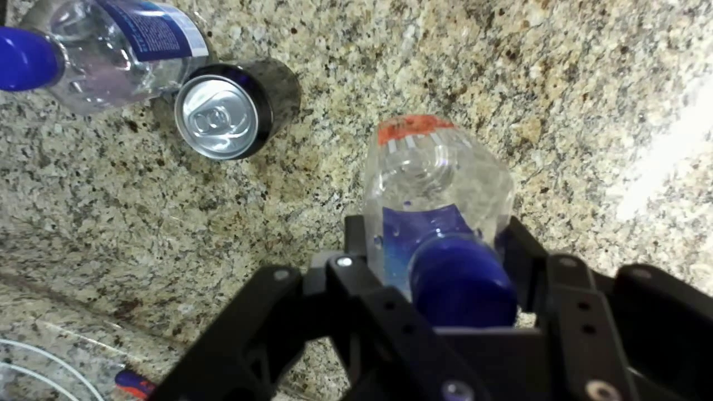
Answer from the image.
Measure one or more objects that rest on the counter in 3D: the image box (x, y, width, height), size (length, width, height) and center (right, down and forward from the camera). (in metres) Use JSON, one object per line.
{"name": "black soda can", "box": [174, 58, 127, 102], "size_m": [0.062, 0.057, 0.122], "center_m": [-0.081, -0.078, 0.316]}

